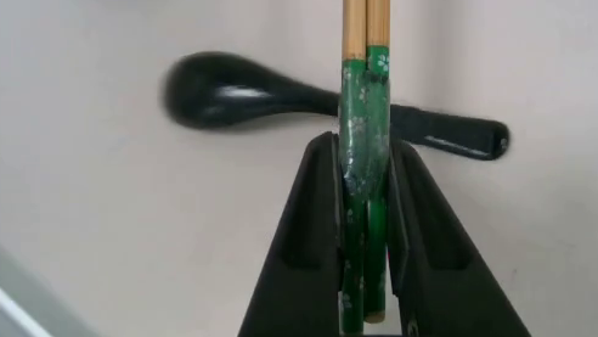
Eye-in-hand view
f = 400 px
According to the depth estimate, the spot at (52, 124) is 234 mm from the camera.
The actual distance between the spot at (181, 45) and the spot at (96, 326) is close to 158 mm.
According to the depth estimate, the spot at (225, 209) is 214 mm from the camera.
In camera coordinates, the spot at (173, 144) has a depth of 224 mm.
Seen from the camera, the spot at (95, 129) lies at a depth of 231 mm.
